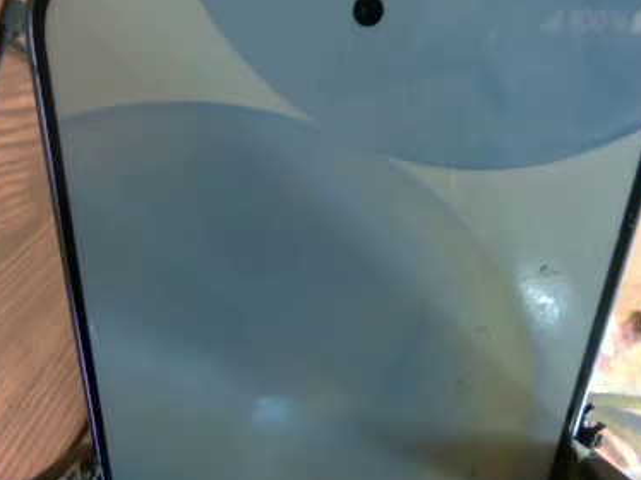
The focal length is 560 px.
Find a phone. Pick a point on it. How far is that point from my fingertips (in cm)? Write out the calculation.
Where the fingertips would meet: pixel (303, 476), depth ~ 9.5 cm
Phone: pixel (353, 143), depth ~ 7.1 cm
Forward = object depth - fingertip depth = 7.1 - 9.5 = -2.4 cm
Right of the fingertips ~ 0.7 cm
Down from the fingertips ~ -5.1 cm
Distance = sqrt(forward**2 + right**2 + down**2) = sqrt((-2.4)**2 + 0.7**2 + (-5.1)**2) = 5.7 cm
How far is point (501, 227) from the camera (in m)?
0.074
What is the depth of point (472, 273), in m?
0.077
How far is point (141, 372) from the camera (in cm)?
8.4
